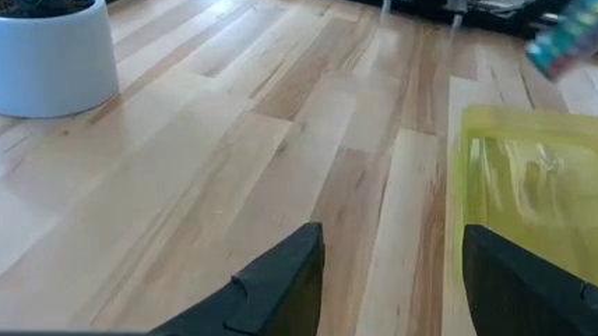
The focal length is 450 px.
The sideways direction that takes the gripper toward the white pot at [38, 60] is left.
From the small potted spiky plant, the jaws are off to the right as seen in the photo.
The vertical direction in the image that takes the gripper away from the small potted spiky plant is down.
